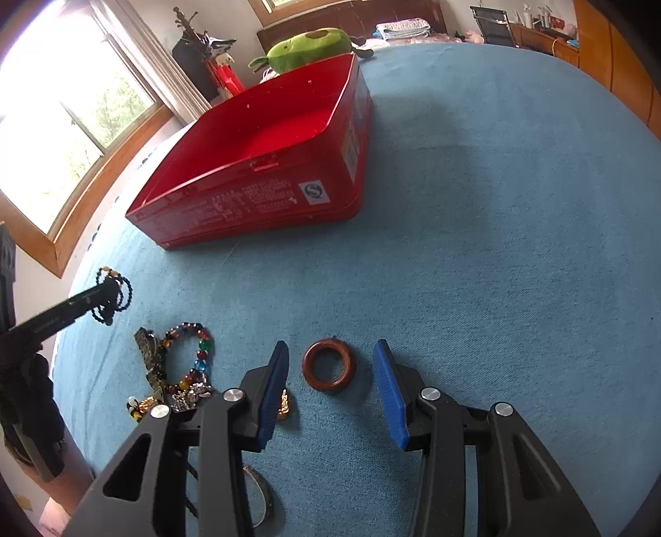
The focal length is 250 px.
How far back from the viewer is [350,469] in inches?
4.01

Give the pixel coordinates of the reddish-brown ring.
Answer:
(329, 367)

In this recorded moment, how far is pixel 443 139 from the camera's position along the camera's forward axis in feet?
0.60

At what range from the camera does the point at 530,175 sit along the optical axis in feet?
0.45

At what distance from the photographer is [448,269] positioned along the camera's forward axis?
13.2cm

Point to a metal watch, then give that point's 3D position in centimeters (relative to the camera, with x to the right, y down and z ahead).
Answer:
[150,359], at (-15.9, 6.8, 17.5)

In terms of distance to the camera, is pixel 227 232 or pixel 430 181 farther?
pixel 227 232

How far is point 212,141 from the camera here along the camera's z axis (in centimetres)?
32.4

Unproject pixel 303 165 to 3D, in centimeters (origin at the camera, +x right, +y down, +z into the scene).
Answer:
(-1.6, -6.7, 13.5)

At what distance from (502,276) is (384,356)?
0.08 meters

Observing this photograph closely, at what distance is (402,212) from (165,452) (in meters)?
0.17

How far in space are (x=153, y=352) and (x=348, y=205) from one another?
0.20 metres

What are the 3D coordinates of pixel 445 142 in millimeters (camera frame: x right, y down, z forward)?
(99, -121, 180)

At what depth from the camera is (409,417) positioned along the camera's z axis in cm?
7.0

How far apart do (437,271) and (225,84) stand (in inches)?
96.54

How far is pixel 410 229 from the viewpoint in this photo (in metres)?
0.15

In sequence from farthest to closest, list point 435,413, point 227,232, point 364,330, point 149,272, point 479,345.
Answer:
point 149,272
point 227,232
point 364,330
point 479,345
point 435,413

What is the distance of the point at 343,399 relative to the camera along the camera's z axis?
121 mm

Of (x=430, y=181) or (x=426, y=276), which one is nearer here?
(x=426, y=276)

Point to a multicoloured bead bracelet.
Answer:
(188, 357)
